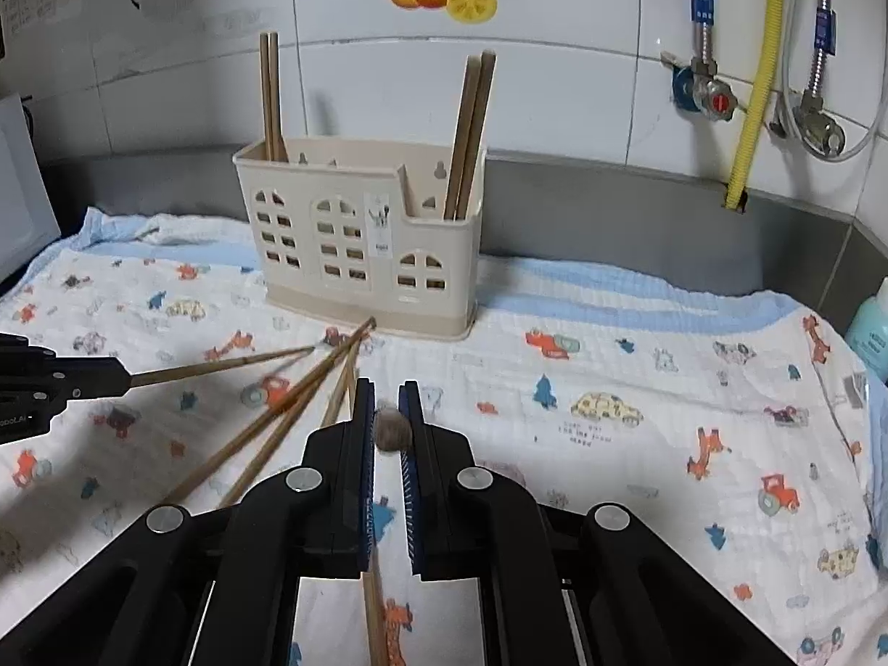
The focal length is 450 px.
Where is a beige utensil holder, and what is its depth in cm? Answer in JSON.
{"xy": [351, 231], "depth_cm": 32.8}
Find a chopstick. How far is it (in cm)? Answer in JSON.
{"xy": [472, 61], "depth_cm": 18.8}
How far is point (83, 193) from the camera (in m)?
0.58
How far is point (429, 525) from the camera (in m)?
0.07
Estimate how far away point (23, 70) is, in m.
0.51
